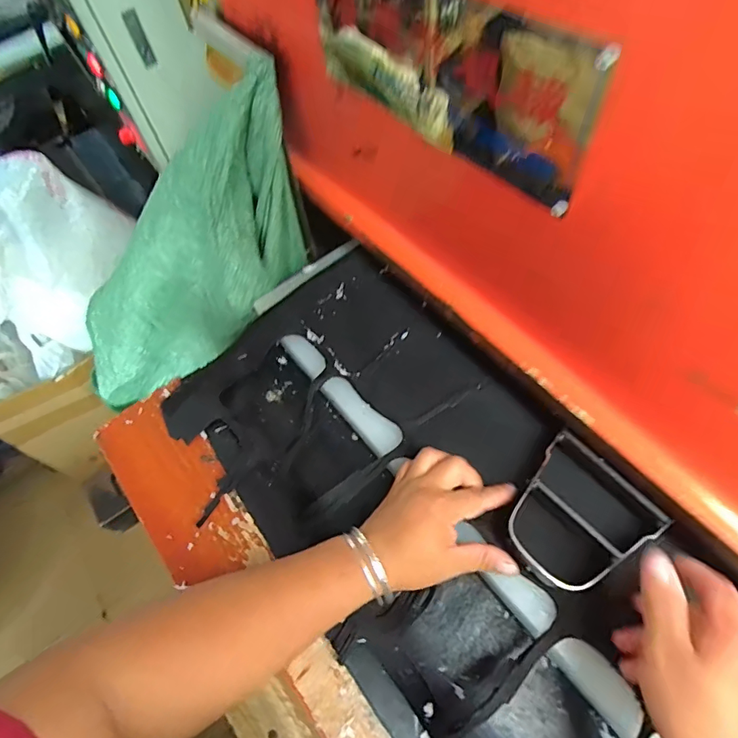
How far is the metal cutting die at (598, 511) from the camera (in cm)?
39.2
